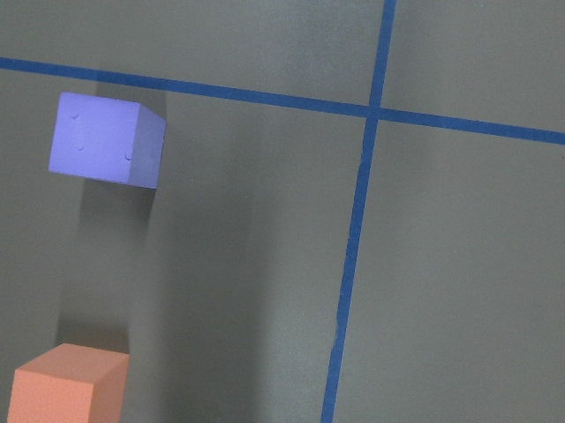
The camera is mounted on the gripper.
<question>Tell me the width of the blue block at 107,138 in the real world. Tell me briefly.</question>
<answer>Around 81 millimeters, I'd say.</answer>
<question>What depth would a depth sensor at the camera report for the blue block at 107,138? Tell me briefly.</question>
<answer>Approximately 298 millimeters.</answer>
